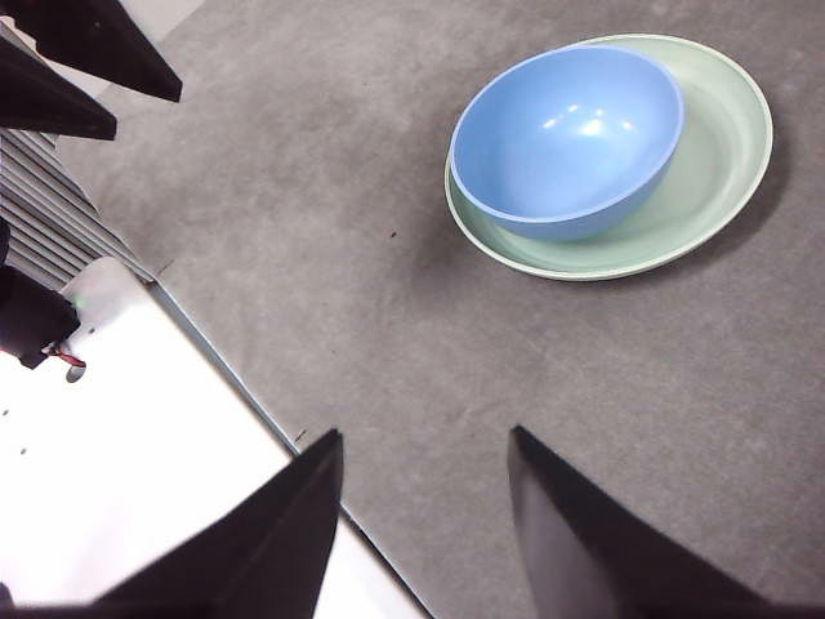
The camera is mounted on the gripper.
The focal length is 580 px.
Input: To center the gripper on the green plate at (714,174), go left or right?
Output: right
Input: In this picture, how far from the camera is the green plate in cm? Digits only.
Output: 35.5
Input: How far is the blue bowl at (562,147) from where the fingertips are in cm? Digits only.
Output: 32.7
